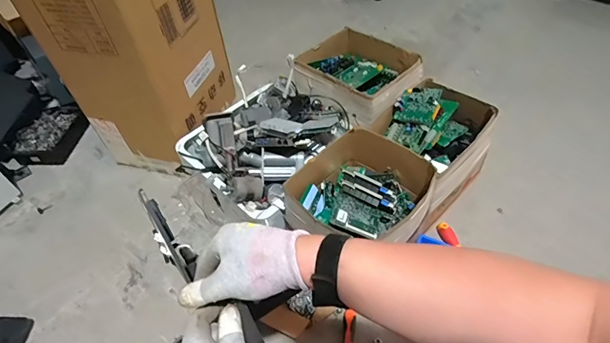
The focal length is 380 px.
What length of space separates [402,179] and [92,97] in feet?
2.852

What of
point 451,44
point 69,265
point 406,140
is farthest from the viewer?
point 451,44

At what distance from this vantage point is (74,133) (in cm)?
135.9

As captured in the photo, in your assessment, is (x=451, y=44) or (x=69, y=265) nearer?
(x=69, y=265)

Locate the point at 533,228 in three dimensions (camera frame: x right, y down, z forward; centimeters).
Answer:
(62.3, 15.5, 103.7)

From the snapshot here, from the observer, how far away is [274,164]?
3.068 feet

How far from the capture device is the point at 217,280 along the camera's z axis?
37.1cm

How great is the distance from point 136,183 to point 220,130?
18.52 inches

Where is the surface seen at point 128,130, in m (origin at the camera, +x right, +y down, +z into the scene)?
(-0.524, -0.122, 1.128)

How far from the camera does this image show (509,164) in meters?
1.150

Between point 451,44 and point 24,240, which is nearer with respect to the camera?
point 24,240

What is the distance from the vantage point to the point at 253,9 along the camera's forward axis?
195.2cm

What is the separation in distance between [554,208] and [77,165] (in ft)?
4.948

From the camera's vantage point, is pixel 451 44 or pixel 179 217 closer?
pixel 179 217

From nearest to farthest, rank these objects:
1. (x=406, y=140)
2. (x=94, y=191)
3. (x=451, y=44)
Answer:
(x=406, y=140)
(x=94, y=191)
(x=451, y=44)

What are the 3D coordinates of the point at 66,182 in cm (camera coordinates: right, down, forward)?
(-80.2, 3.6, 128.2)

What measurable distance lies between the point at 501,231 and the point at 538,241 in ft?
0.302

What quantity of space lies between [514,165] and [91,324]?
125.0 centimetres

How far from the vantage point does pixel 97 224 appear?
1206 mm

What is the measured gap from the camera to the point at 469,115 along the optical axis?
1034 mm

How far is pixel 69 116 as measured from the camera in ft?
4.582

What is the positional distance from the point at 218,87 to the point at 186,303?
0.974m

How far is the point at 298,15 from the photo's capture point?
6.139 ft
